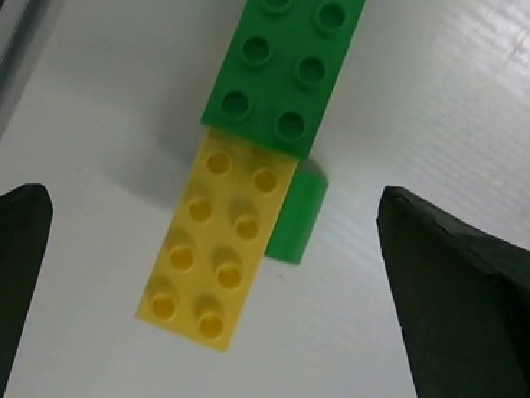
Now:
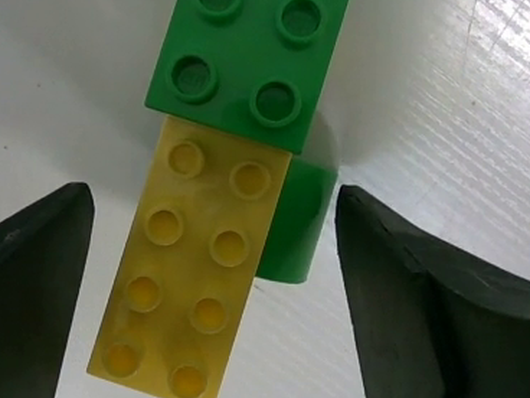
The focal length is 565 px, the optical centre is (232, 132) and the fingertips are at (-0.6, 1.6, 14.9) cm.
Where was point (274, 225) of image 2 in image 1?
[281, 215]
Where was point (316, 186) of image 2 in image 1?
[313, 189]
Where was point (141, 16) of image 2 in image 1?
[186, 66]
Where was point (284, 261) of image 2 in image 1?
[287, 245]
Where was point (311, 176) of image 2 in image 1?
[310, 181]
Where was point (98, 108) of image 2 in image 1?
[150, 135]
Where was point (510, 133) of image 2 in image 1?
[468, 143]
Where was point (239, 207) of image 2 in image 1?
[256, 199]
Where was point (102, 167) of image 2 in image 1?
[151, 180]
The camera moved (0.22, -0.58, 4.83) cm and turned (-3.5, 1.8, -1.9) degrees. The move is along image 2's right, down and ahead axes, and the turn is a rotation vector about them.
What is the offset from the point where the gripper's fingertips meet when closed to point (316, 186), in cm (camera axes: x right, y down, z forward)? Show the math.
In image 1: (313, 189)
Lens distortion: small
Corrected for the turn = (313, 189) rotated by (3.5, -1.8, 1.9) degrees = (293, 156)
Parallax in y = 156 − 186 = -30 px
Pixels from centre = 156 − 132 = 24 px
Depth = (focal length × move down − pixels from centre × move ahead) / parallax = (565 × (-0.58) − 24 × 4.83) / (-30) = (-327.7 − 115.92) / (-30) = -443.62 / (-30) = 14.8 cm
Right of the camera = (x − centre x) × depth / focal length = (316 − 232) × 14.8 / 565 = 2.2 cm
Down from the camera = (y − centre y) × depth / focal length = (186 − 132) × 14.8 / 565 = 1.4 cm
Offset = (right, down, depth) − fingertips = (2.2, 1.4, 14.8) − (-0.6, 1.6, 14.9) = (2.8, -0.2, -0.1) cm
Between the fingers? maybe
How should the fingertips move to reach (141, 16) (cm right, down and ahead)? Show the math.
In image 1: (186, 66)
Lens distortion: small
Corrected for the turn = (186, 66) rotated by (3.5, -1.8, 1.9) degrees = (170, 29)
Parallax in x = 170 − 141 = 29 px
Pixels from centre = 170 − 232 = -62 px
Depth = (focal length × move right − pixels from centre × move ahead) / parallax = (565 × 0.22 − (-62) × 4.83) / 29 = (124.3 − (-299.46)) / 29 = 423.76 / 29 = 14.6 cm
Right of the camera = (x − centre x) × depth / focal length = (141 − 232) × 14.6 / 565 = -2.4 cm
Down from the camera = (y − centre y) × depth / focal length = (16 − 132) × 14.6 / 565 = -3.0 cm
Offset = (right, down, depth) − fingertips = (-2.4, -3.0, 14.6) − (-0.6, 1.6, 14.9) = (-1.8, -4.6, -0.3) cm
Between the fingers? no
